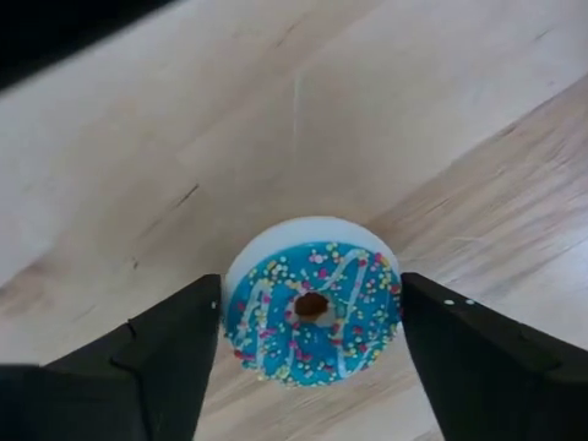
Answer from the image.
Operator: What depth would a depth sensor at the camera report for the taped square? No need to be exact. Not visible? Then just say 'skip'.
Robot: skip
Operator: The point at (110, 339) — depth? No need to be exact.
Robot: The camera is 3 inches from the point at (110, 339).
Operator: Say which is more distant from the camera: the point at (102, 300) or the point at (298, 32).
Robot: The point at (102, 300) is the more distant one.
